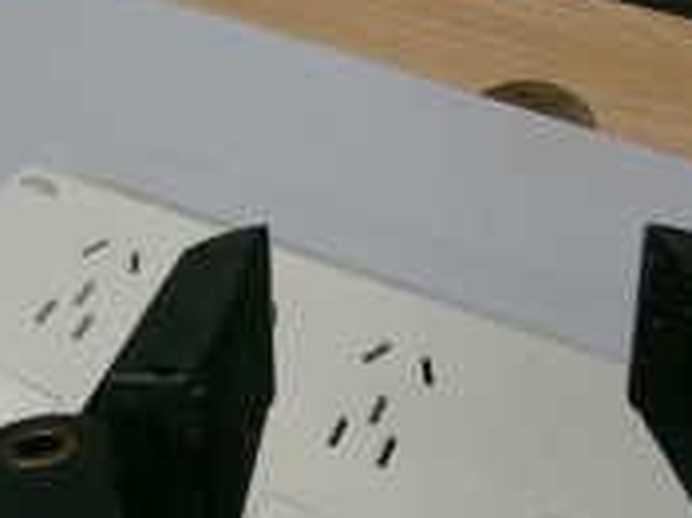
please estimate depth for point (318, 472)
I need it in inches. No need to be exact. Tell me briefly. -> I'd say 8 inches.
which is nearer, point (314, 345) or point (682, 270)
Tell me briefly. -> Closer: point (682, 270)
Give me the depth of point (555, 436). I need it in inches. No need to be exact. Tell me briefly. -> Approximately 8 inches.
